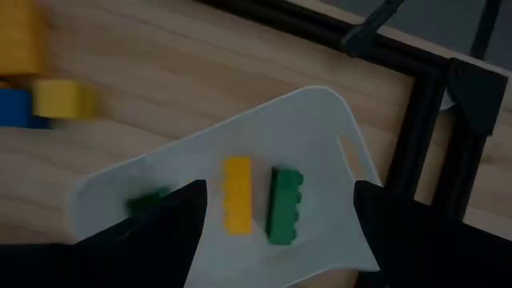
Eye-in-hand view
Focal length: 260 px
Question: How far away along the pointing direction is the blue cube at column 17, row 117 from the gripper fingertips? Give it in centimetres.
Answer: 10.6

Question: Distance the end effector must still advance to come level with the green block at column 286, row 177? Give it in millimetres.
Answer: 103

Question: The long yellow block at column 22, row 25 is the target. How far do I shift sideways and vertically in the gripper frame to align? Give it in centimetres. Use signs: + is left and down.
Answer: (20.7, -7.4)

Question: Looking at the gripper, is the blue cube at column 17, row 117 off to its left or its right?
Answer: left

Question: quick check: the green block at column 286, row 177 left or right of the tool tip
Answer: right

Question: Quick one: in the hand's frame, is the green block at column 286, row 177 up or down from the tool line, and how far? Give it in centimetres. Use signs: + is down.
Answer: 4.8

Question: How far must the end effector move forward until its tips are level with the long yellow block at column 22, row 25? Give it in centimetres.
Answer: 13.8

